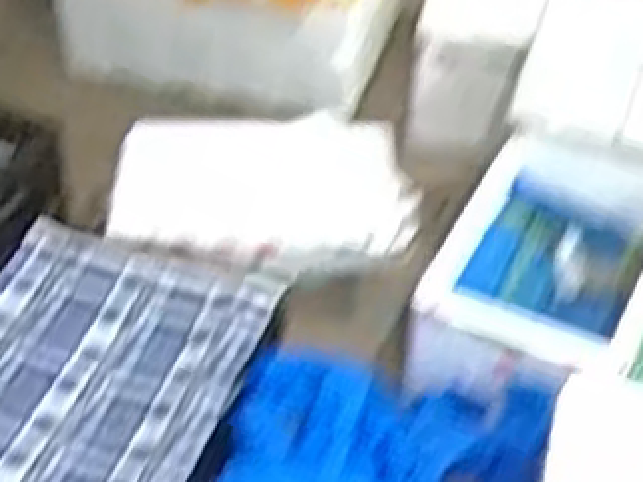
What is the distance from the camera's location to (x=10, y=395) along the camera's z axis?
1.47m

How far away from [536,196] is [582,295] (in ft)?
0.65

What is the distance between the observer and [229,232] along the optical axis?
182.1 cm

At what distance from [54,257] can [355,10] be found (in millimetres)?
737

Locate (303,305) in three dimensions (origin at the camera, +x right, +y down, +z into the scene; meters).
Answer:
(-0.027, 0.095, 1.787)

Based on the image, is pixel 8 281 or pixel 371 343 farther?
pixel 371 343

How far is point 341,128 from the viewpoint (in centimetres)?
193.3

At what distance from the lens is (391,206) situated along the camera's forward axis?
73.22 inches

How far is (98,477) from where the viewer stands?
139.7cm

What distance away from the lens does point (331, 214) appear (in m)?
1.85

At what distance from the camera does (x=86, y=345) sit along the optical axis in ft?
5.06

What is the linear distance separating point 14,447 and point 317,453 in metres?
0.39

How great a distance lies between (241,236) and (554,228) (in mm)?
475

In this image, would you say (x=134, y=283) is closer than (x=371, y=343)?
Yes

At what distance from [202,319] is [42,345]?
8.08 inches

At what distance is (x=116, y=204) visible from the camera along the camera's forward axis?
1830mm

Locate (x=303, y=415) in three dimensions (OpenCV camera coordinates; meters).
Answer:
(-0.024, 0.228, 1.591)

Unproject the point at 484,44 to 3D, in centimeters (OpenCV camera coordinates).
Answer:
(28.0, -33.7, 209.1)

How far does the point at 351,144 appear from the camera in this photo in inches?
75.64

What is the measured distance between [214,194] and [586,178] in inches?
21.94
